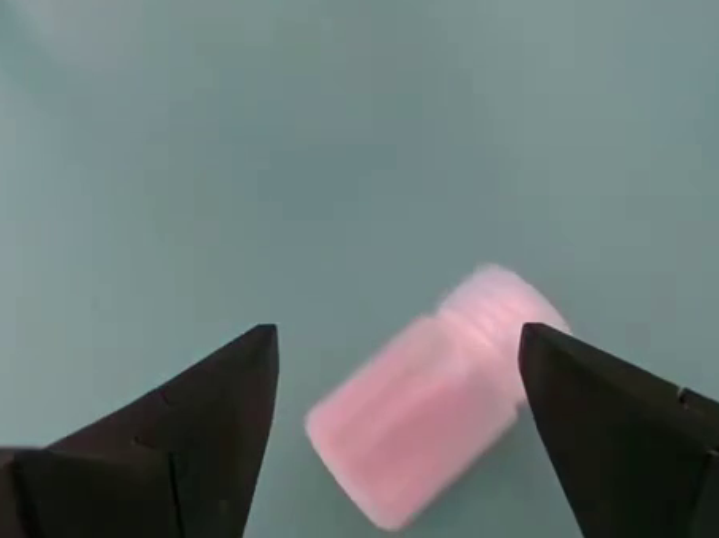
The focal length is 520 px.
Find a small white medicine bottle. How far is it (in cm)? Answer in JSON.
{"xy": [429, 399], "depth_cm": 12.2}
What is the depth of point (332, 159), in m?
0.183
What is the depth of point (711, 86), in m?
0.170
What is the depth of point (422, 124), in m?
0.182
